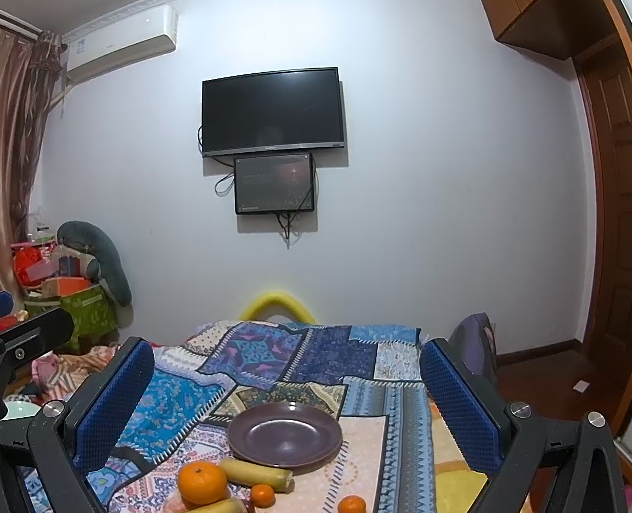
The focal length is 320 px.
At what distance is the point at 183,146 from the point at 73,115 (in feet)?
3.276

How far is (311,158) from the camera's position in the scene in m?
1.499

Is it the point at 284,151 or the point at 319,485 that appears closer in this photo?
the point at 319,485

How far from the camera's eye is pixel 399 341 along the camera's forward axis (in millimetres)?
810

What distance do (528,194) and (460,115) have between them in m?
0.618

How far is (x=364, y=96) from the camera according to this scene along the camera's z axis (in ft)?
4.976

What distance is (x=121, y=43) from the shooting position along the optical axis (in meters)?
1.356

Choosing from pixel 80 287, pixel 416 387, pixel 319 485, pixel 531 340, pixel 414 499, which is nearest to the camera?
pixel 414 499

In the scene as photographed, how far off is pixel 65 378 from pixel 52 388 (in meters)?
0.074

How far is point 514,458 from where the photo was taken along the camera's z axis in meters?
0.050

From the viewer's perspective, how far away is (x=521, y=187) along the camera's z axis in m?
1.555

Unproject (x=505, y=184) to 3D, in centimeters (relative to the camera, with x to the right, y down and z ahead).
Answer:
(109.5, -40.2, 155.5)

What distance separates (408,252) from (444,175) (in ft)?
1.502

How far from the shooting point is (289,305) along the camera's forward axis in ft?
5.386

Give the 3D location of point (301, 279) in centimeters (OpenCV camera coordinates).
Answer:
(-7.7, 11.7, 164.7)

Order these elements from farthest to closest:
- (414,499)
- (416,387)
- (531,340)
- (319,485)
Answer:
(531,340) > (416,387) > (319,485) > (414,499)

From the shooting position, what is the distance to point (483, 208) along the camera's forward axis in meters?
1.576

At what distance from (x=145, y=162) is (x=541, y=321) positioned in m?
2.651

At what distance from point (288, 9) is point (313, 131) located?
84.7 centimetres

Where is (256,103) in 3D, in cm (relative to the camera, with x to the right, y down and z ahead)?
(-29.0, -78.0, 146.5)

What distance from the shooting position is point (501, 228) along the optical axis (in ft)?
5.211

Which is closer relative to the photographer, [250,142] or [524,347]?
[250,142]

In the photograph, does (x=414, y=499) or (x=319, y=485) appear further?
(x=319, y=485)
